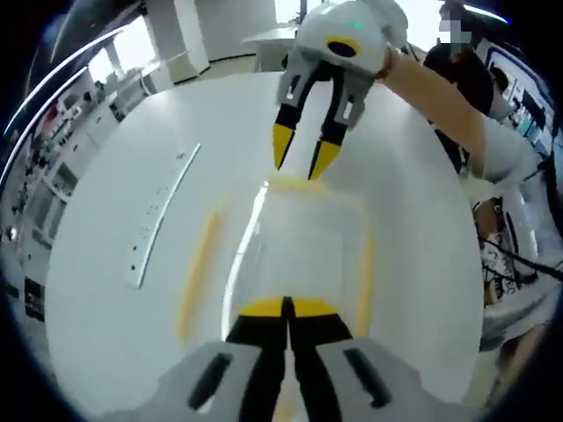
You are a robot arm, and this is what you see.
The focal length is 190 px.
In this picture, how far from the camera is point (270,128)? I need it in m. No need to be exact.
0.35 m.
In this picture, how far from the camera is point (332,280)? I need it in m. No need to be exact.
0.20 m.
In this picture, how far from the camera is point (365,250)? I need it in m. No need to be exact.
0.22 m.
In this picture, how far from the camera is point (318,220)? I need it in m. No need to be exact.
0.24 m.
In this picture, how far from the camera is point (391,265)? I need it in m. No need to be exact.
0.20 m.
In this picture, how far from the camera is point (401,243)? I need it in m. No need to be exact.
0.22 m.
